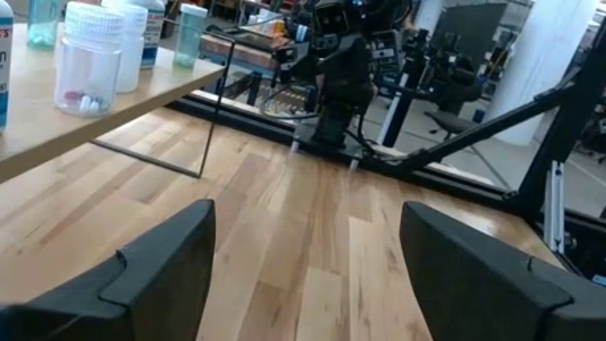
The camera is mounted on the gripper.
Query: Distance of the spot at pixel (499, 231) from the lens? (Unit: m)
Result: 0.68
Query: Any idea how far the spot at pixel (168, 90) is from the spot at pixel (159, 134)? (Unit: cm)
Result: 31
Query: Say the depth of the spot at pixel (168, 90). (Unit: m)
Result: 0.35
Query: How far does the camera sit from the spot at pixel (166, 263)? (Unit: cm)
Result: 7
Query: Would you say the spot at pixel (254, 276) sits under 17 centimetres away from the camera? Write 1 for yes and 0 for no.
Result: 0
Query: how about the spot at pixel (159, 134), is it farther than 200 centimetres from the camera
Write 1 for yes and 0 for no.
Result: 0
